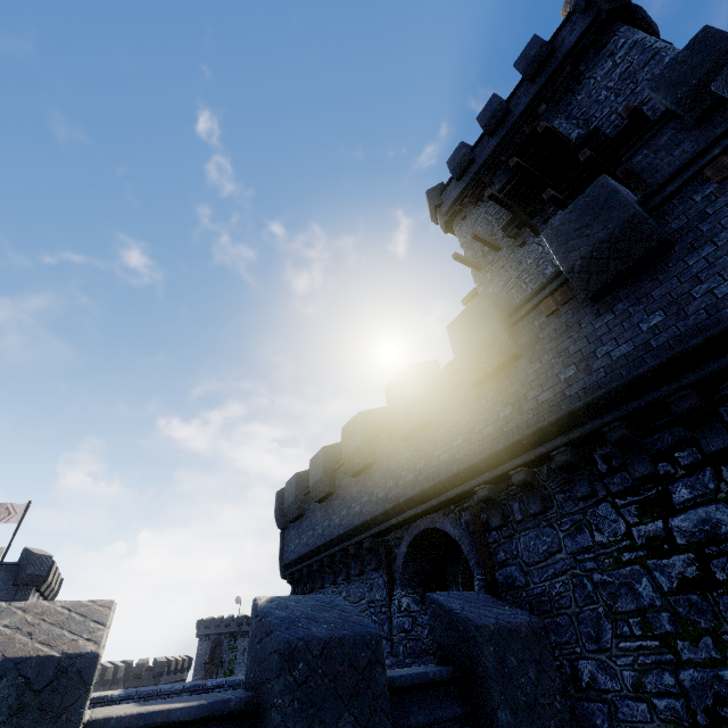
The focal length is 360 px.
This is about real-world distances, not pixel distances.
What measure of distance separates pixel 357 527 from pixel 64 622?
8.79 meters

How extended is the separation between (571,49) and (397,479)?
18633 mm

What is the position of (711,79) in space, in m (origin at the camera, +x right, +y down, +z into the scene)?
(7.56, -6.20, 7.92)

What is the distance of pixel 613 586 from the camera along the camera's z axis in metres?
5.58

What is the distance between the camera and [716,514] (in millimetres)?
4785

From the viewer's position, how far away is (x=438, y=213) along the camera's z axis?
68.9ft

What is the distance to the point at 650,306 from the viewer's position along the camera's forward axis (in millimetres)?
5676

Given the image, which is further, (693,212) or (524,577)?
(524,577)

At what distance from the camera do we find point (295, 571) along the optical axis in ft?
50.4

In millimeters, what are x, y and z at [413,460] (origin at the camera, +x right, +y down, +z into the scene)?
(1355, 2632, 9969)

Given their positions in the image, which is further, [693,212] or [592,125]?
[592,125]

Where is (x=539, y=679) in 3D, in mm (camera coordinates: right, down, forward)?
(2516, 4519, 5211)

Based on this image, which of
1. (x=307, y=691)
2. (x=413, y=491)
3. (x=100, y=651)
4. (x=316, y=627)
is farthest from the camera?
(x=413, y=491)

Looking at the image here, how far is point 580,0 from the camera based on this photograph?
48.9ft

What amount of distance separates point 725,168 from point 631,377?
318 centimetres

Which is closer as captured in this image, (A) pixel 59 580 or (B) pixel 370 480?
(B) pixel 370 480

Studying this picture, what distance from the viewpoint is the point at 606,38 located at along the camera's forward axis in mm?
14203

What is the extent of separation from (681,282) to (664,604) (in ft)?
15.0

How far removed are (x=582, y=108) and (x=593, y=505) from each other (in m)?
15.7

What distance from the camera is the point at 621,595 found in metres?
5.46

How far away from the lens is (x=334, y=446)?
1479cm

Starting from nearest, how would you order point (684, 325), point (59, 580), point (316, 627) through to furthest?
point (316, 627)
point (684, 325)
point (59, 580)

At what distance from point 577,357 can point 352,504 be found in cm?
867
